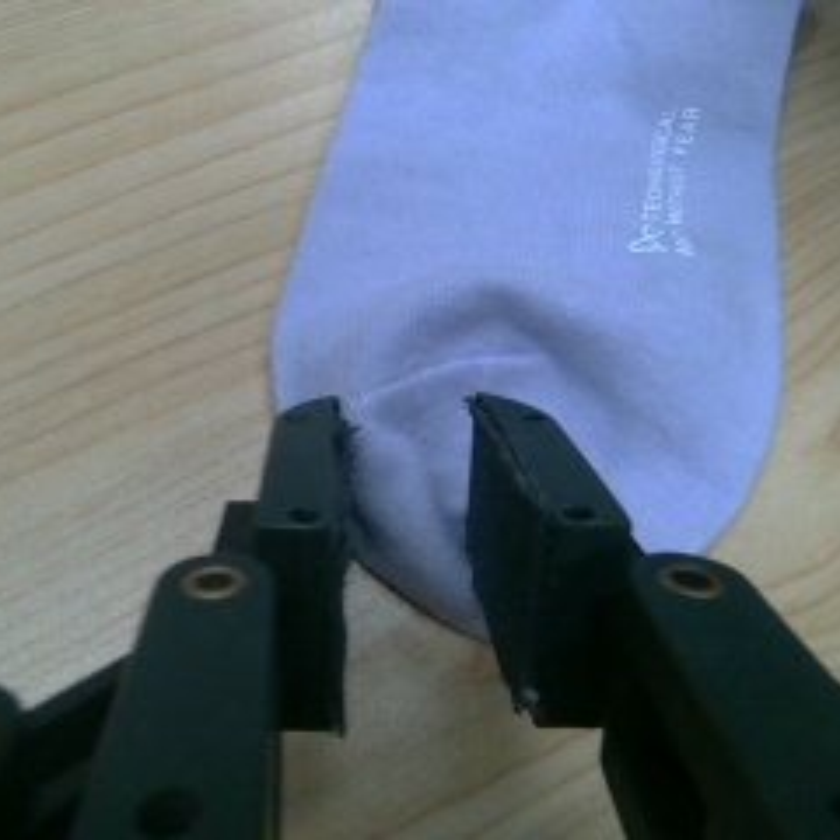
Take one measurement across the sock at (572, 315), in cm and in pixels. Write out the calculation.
Real size ~ 7.9 cm
Opposite edges: (283, 302), (779, 325)
Size in pixels = sqrt((779 - 283)**2 + (325 - 302)**2) = 497 px
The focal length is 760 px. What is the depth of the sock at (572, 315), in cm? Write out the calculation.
Depth = focal length * real size / size in pixels = 760 * 7.9 / 497 = 12.1 cm
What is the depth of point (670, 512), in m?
0.097
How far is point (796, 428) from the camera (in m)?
0.121
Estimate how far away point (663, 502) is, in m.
0.098
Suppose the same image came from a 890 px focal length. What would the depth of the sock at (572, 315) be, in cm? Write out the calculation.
Depth = focal length * real size / size in pixels = 890 * 7.9 / 497 = 14.1 cm
